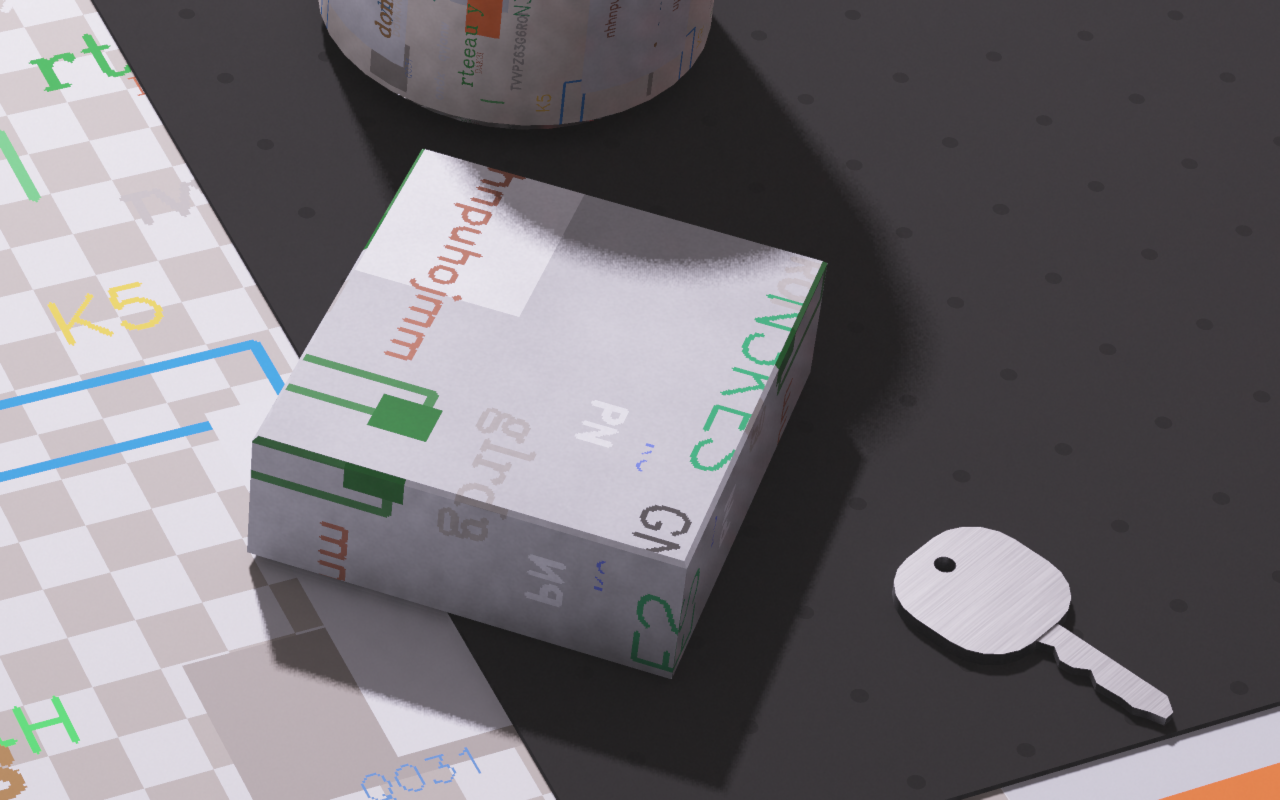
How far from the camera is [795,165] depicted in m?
0.874

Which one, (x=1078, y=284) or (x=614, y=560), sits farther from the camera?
(x=1078, y=284)

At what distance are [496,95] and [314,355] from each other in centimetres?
9.9

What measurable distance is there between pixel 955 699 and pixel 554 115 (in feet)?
0.512

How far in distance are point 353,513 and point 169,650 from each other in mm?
39

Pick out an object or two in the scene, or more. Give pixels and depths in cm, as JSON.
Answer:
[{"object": "key", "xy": [1007, 612], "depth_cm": 78.6}]

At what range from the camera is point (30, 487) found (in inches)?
31.22

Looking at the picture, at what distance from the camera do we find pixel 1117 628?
2.592ft

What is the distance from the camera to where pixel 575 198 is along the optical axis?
818 millimetres

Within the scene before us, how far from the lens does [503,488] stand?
2.497 ft

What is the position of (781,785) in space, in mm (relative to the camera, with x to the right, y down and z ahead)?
(24, 64, 756)

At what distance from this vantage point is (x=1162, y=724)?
30.44 inches

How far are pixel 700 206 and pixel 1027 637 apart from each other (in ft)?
0.409

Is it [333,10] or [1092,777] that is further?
[333,10]

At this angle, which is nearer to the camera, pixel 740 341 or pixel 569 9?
pixel 740 341

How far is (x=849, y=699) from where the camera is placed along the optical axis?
0.772m

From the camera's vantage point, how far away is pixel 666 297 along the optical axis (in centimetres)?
80.0

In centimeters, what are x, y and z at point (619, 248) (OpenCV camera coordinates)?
(-0.4, -2.7, 80.9)
